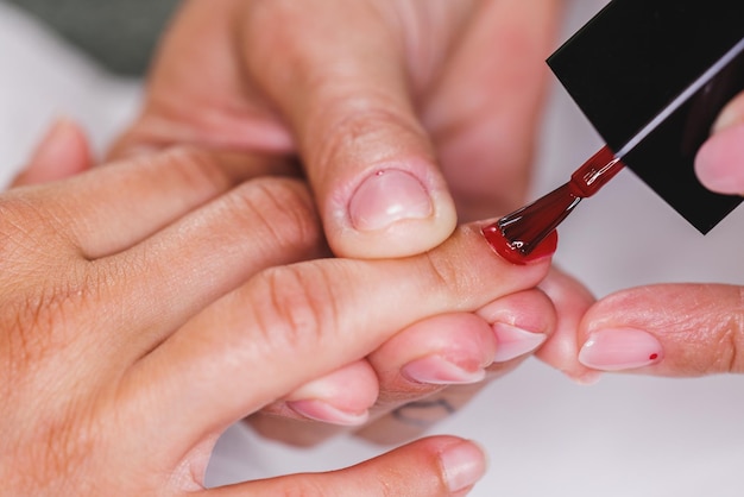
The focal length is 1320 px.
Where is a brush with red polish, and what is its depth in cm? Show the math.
Position in the image: (549, 212)
Edge pixels: (498, 253), (616, 157)
Span in pixels = sqrt((616 - 498)^2 + (253 - 157)^2) = 152 px
Real span: about 2.2 cm
Depth = focal length * real span / span in pixels = 1320 * 2.2 / 152 = 19.1 cm
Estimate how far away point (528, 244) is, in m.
0.194
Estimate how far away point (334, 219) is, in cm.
20.2
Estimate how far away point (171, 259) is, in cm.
20.4
